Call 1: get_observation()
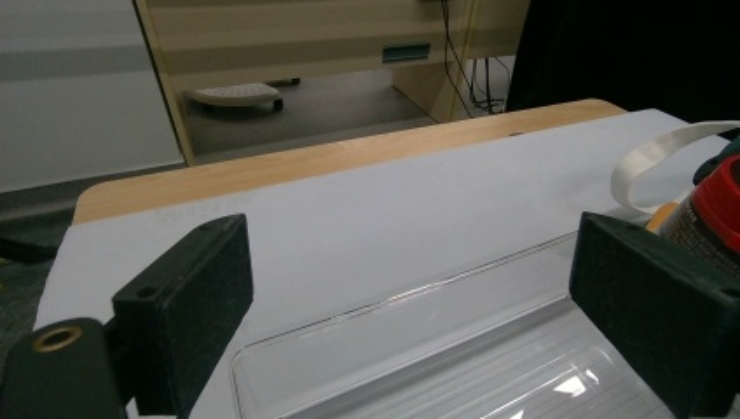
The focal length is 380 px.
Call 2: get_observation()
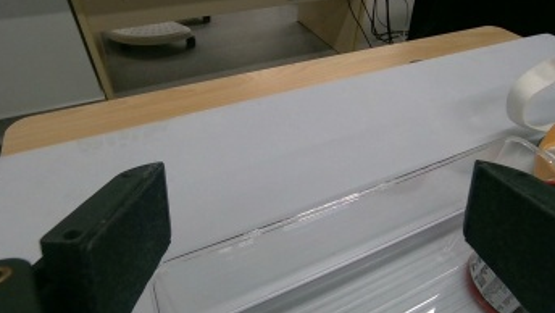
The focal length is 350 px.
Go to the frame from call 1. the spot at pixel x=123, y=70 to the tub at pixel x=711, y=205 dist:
1.400 m
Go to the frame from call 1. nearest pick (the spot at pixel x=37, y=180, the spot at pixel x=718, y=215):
the spot at pixel x=718, y=215
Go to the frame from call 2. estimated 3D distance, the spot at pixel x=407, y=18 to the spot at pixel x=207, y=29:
1.114 m
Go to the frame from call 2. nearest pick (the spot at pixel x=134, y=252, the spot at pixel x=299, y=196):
the spot at pixel x=134, y=252
